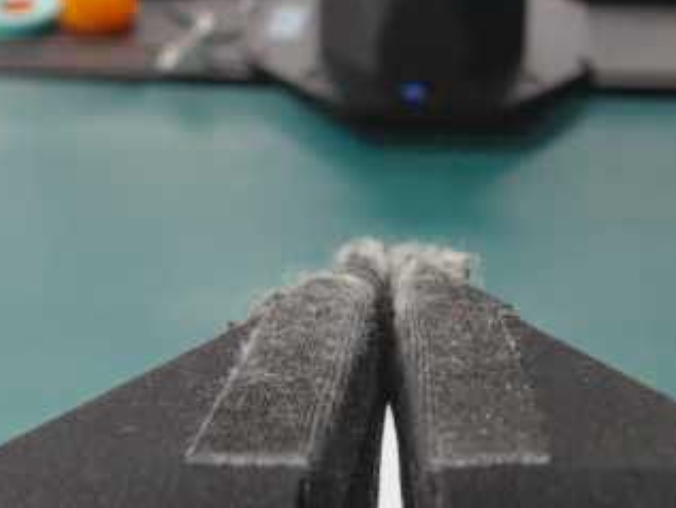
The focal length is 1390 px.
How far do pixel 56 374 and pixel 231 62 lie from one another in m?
0.295

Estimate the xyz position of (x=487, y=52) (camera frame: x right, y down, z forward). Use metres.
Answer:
(0.085, -0.115, 0.785)

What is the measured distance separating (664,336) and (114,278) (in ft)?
0.830

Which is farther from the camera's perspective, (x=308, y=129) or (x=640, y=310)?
(x=308, y=129)

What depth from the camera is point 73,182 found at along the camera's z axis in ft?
2.372

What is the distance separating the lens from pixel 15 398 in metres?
0.577

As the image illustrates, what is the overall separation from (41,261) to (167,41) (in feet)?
0.812

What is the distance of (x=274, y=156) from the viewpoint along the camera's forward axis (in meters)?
0.744

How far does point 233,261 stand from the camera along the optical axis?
2.169 ft

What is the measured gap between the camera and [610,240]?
2.210 feet

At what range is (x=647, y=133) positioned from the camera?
76.6 centimetres

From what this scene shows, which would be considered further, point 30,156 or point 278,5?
point 278,5

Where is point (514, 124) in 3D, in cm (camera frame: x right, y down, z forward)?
(9.9, -7.2, 77.4)

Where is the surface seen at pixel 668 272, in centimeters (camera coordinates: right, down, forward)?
(15.7, 0.9, 65.0)

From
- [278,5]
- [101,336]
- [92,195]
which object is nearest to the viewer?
[101,336]

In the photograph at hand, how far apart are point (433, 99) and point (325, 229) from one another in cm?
12.5

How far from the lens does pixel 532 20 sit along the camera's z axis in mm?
853

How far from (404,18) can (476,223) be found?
0.468 ft

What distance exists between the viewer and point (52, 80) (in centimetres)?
82.0

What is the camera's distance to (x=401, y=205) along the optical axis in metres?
0.701

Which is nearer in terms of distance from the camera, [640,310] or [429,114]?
[640,310]

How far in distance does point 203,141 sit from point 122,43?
14.0cm

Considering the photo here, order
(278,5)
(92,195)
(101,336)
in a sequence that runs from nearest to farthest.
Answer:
(101,336), (92,195), (278,5)
